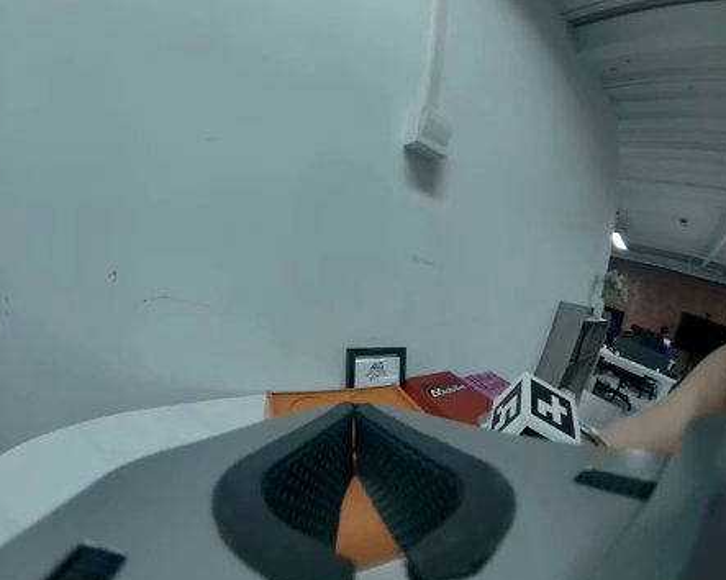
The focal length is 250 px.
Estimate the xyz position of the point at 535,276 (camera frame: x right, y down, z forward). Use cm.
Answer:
(64.9, -5.0, 84.1)

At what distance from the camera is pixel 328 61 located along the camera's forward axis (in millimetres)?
350

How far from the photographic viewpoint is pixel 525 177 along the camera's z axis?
27.01 inches

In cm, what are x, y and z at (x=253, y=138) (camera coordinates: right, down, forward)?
(-17.4, -24.6, 33.7)

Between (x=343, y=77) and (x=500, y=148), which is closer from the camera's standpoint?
(x=343, y=77)

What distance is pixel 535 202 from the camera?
0.74 metres

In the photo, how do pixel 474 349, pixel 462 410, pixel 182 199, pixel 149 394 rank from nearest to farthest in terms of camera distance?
pixel 182 199, pixel 149 394, pixel 462 410, pixel 474 349

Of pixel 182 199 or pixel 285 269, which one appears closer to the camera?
pixel 182 199

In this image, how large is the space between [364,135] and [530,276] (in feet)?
2.51

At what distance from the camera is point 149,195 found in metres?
0.29

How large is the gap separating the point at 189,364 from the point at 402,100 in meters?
0.66

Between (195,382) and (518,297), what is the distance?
0.97m

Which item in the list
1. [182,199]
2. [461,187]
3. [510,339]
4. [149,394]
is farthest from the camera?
[510,339]

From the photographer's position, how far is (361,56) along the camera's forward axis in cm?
37.2

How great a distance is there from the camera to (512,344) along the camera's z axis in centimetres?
87.3

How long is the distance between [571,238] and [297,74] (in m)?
1.26

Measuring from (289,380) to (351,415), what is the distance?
0.42 m

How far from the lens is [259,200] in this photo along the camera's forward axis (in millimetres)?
370

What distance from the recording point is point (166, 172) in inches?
11.42

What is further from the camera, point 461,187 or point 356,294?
point 461,187

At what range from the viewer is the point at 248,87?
12.12 inches

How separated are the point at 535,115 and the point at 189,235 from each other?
106.3 centimetres

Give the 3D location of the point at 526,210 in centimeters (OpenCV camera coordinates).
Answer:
(54.3, -25.9, 72.3)
